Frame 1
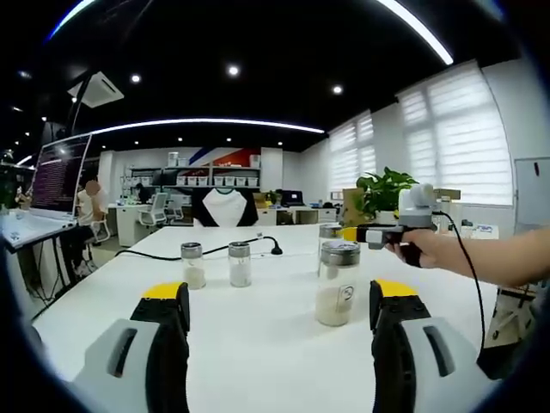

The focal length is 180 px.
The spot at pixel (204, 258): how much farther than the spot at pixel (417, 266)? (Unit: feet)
0.9
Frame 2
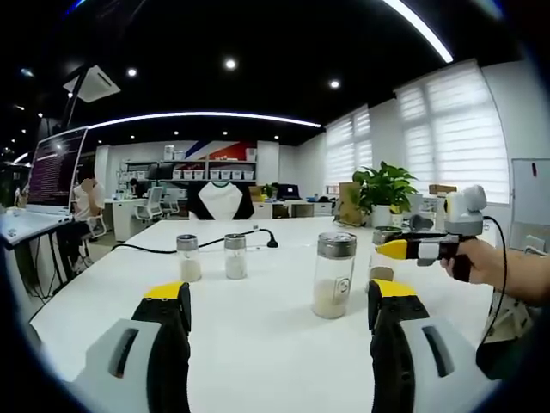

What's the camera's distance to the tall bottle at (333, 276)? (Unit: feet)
0.7
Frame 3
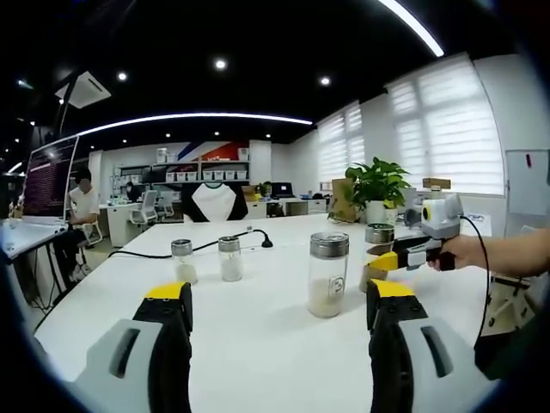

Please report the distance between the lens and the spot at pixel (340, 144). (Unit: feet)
11.5
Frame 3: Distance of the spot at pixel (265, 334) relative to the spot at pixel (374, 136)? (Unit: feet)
10.2
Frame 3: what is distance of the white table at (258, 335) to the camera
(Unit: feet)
0.6
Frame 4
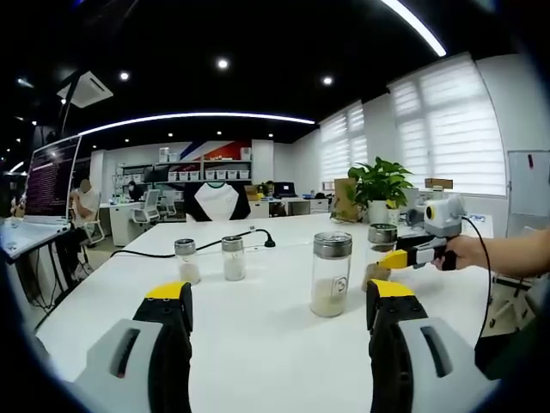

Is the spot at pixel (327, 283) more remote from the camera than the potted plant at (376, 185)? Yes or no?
no
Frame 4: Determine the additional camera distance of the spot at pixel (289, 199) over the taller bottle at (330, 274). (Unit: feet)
9.7
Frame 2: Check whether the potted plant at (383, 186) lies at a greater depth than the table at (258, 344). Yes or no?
yes
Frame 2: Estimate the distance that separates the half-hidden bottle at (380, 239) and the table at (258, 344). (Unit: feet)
0.8
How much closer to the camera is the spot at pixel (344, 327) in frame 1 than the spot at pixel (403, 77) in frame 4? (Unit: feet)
5.0
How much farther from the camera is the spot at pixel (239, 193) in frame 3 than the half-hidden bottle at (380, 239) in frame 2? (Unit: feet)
3.3
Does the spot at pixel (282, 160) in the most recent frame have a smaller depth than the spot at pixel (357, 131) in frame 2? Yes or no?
no
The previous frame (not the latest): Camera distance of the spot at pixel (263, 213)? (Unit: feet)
9.6
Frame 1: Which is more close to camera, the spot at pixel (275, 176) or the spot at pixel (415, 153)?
spot at pixel (415, 153)
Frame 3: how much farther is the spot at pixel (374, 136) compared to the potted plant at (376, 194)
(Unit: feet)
5.6
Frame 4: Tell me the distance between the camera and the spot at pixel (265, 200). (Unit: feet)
9.9
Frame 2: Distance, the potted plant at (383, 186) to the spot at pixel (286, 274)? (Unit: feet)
2.2
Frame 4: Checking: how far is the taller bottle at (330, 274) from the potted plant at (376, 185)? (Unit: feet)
2.5
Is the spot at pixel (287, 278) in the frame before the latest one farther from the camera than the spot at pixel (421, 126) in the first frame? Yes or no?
no
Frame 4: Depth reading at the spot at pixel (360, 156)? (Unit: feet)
10.0
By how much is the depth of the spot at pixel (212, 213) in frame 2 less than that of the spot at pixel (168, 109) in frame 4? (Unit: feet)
6.4
